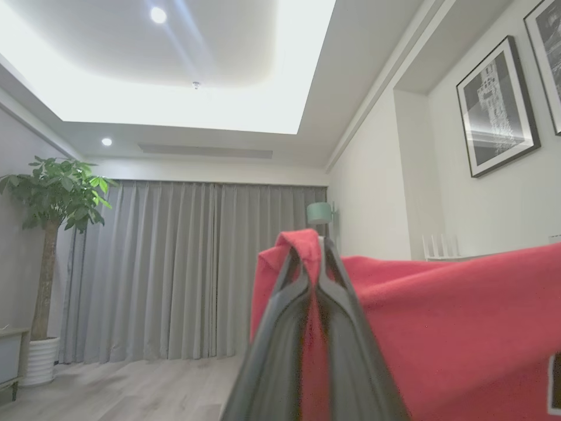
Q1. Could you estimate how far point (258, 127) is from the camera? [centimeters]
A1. 296.4cm.

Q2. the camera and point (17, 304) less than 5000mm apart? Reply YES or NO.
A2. YES.

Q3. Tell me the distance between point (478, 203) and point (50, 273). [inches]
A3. 131.6in.

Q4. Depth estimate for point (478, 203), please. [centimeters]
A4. 145.3cm.

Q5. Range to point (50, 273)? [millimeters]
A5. 2609mm.

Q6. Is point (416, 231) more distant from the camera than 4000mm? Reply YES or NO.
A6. NO.

